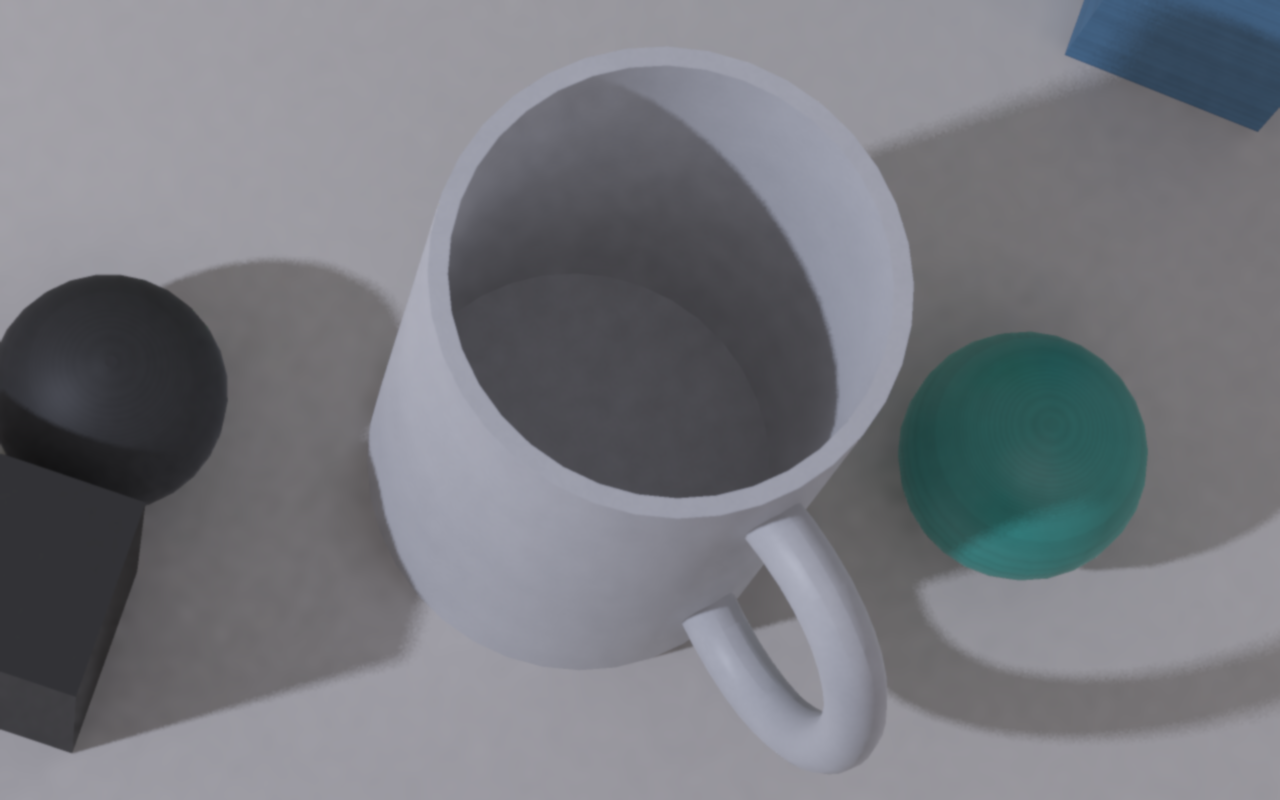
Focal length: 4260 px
Point (1053, 337) is how far from the ball seen at (1023, 456)?
A. 52 millimeters
B. 8 millimeters
C. 27 millimeters
D. 15 millimeters

C.

Depth reading at the mug seen at (649, 360)?
A. 405 millimeters
B. 745 millimeters

B.

Could you estimate how far the ball seen at (1023, 456) is from the camera?
A. 1268 millimeters
B. 4039 millimeters
C. 2263 millimeters
D. 710 millimeters

D.

what depth is point (1007, 60) at
A. 1432 millimeters
B. 773 millimeters

B.

How much distance separates the camera from point (408, 526)?
A. 437 millimeters
B. 1851 millimeters
C. 1144 millimeters
D. 707 millimeters

D.

What's the camera's distance to point (981, 498)?
A. 333 millimeters
B. 155 millimeters
C. 713 millimeters

C.

Kindly provide the distance between the mug seen at (649, 360) and point (981, 498).
A. 68 millimeters
B. 131 millimeters

A.

Okay, point (1053, 337) versus point (752, 493): which one's closer to the camera?
A. point (752, 493)
B. point (1053, 337)

A.

